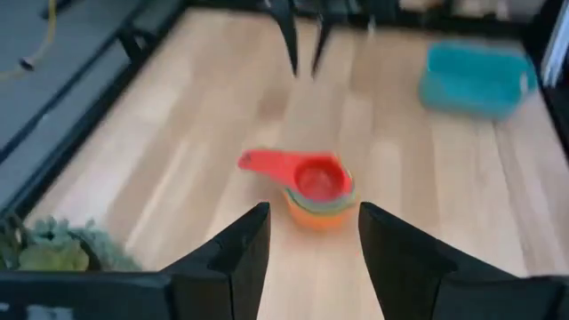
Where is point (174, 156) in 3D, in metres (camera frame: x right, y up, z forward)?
(-0.167, 0.009, 0.426)

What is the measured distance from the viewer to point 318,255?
1.120 feet

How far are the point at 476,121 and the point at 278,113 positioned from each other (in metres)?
0.321

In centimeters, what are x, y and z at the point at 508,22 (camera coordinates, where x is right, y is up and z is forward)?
(45.1, 28.5, 57.9)

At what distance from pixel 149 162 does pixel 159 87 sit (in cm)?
16.6

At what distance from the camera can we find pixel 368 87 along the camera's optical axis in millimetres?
509

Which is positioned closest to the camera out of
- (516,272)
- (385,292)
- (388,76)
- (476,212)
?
(385,292)

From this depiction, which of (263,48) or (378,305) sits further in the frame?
(263,48)

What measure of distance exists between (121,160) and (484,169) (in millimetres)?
528

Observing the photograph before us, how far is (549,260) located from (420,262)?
15.72 inches

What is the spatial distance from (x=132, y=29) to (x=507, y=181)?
0.696 metres

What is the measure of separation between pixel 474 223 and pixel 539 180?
13.0cm

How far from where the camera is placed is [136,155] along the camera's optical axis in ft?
1.404

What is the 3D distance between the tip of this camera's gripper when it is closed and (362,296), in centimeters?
25.3

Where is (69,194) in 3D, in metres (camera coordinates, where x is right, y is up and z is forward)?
(-0.298, -0.043, 0.390)

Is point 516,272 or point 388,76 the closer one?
point 516,272

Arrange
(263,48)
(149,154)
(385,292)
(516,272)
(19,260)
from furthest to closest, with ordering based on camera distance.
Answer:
(263,48)
(149,154)
(516,272)
(19,260)
(385,292)

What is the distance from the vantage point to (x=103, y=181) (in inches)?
15.81

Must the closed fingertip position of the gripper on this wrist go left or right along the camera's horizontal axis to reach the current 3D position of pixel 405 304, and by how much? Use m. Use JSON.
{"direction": "right", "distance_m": 0.020}

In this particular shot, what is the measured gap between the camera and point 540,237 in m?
0.350

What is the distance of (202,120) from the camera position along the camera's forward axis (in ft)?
1.534

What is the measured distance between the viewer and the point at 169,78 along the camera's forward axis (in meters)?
0.528

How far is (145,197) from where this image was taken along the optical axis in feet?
1.271

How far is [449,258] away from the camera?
6.5 cm

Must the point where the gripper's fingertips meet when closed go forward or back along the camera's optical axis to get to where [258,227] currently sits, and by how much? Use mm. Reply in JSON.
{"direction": "back", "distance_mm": 27}

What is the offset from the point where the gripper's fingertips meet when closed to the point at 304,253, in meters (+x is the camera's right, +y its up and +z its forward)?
(0.011, -0.089, 0.233)

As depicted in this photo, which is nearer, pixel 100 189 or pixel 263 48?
pixel 100 189
